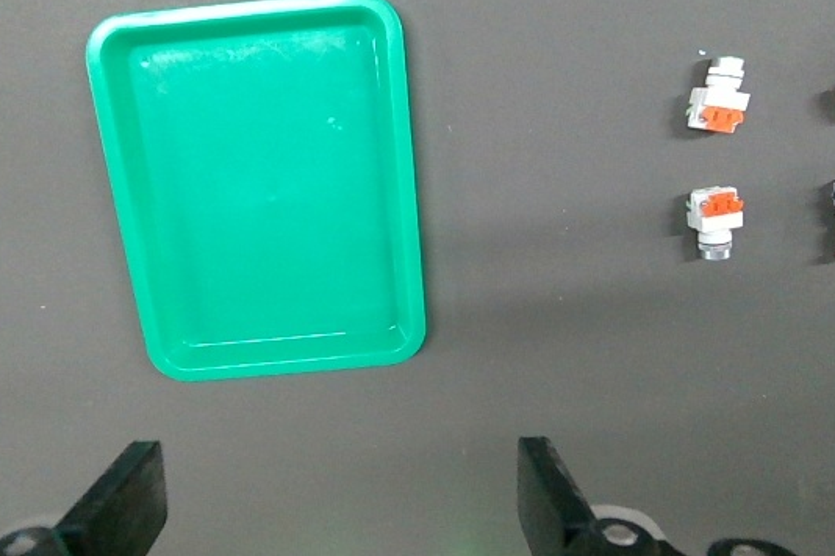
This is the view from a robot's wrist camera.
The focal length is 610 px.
I'm about to grab the green tray. How wide is it (inches)? Answer in JSON. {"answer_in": 10.4}
distance camera the green tray
Use inches. Answer in JSON. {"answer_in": 21.4}
